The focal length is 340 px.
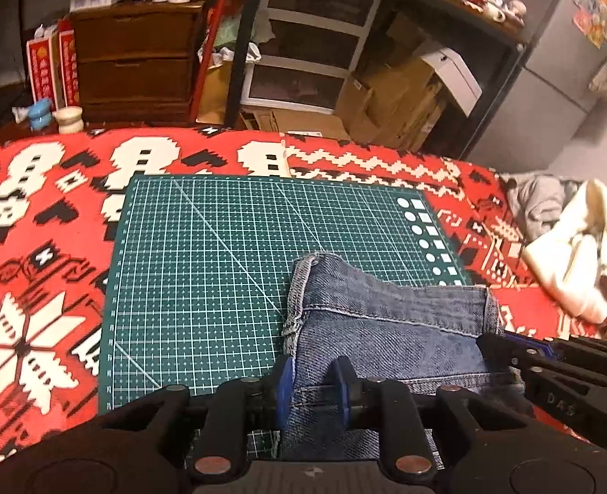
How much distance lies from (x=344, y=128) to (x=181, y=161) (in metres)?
1.166

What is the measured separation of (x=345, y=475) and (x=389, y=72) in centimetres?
141.4

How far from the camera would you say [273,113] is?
4.349 ft

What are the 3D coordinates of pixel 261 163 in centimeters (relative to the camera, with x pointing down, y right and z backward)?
(-8.3, -4.1, -33.2)

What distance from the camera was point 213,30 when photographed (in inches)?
35.98

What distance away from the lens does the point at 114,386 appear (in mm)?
163

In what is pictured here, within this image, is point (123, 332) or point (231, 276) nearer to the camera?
point (123, 332)

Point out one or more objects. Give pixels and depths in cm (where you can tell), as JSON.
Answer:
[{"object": "mat", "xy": [204, 251], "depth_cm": 24.1}, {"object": "jeans", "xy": [387, 329], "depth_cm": 20.3}, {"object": "blanket", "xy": [18, 223]}]

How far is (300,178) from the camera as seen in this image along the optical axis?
32.4 centimetres

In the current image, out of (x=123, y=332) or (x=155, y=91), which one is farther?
(x=155, y=91)

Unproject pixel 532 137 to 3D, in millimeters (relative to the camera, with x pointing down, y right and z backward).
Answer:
(-513, 990, -1189)

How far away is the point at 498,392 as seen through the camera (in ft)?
0.618

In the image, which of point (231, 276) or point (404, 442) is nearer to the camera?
point (404, 442)

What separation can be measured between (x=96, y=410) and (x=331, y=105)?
1527mm

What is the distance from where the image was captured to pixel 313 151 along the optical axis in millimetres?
366

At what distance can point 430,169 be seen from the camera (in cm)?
40.8

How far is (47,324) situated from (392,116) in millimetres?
1285

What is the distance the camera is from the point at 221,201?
27.9 centimetres
